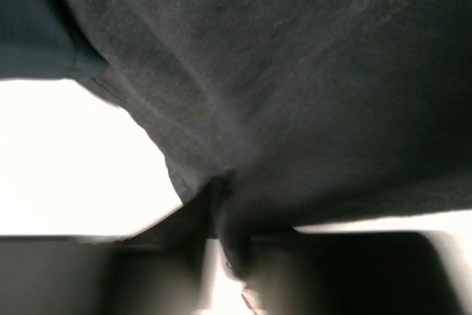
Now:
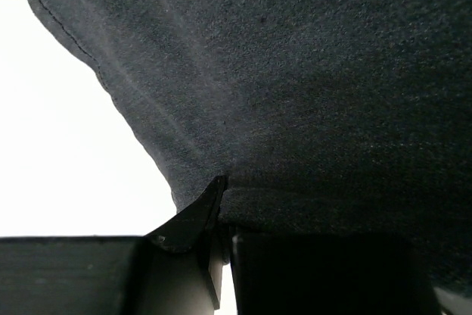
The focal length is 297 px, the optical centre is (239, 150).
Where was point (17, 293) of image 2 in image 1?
on the gripper
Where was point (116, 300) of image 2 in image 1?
on the gripper
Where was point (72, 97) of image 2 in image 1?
[118, 215]
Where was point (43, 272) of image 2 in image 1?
on the gripper
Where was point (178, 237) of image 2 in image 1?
on the gripper
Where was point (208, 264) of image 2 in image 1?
on the gripper
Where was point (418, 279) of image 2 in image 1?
on the gripper
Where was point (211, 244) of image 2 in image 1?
on the gripper
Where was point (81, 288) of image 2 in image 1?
on the gripper
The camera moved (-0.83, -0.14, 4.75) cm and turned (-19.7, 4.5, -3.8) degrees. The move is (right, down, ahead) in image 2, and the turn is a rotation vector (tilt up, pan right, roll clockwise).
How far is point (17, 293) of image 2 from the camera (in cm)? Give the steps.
Match in image 1: it moves with the camera, so can't triangulate
Estimated depth ≈ 3.0 cm
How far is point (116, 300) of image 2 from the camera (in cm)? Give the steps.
Match in image 1: it moves with the camera, so can't triangulate
Estimated depth ≈ 3.2 cm
